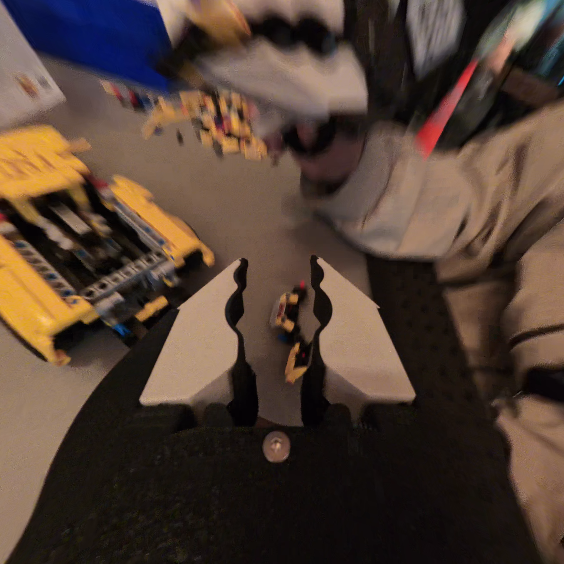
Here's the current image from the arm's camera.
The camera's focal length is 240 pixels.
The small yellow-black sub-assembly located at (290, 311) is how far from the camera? 22.5 centimetres
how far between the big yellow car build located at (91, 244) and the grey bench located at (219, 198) 15.3 centimetres
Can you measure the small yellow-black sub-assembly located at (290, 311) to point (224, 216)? 13.8 centimetres
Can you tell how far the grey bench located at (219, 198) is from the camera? 29.0 centimetres
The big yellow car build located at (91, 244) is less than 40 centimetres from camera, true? yes
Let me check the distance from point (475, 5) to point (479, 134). 338.9 centimetres
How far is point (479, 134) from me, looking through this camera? 249.5 centimetres
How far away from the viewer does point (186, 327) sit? 8.4 centimetres
